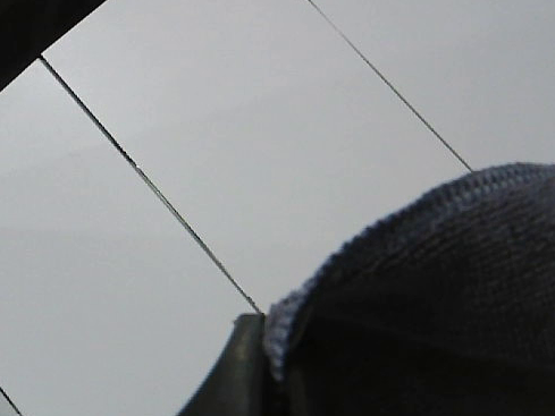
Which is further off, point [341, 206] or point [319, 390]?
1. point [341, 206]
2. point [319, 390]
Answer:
1. point [341, 206]
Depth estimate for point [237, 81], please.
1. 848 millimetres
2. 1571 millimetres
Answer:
1. 848 millimetres
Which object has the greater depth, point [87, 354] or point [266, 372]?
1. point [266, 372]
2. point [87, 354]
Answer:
2. point [87, 354]
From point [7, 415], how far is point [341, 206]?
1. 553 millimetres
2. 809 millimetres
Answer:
1. 553 millimetres
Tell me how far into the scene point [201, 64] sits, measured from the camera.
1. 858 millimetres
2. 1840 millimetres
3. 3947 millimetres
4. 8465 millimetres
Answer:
1. 858 millimetres
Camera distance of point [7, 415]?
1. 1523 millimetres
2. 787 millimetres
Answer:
2. 787 millimetres
